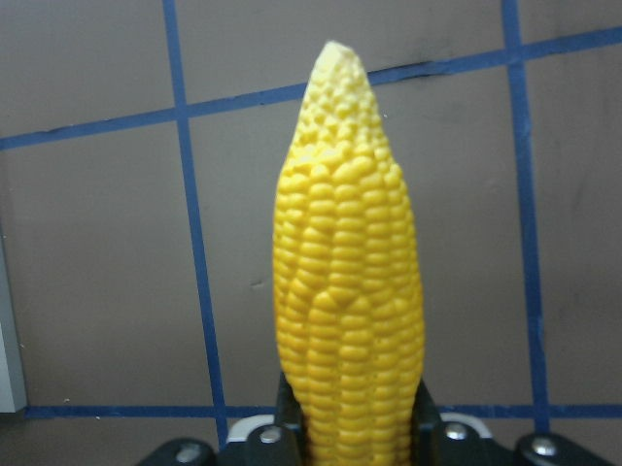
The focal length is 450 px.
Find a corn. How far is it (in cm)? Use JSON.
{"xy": [348, 296], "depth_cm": 11.0}
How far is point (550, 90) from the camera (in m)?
0.28
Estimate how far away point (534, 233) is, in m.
0.29
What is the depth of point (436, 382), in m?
0.32
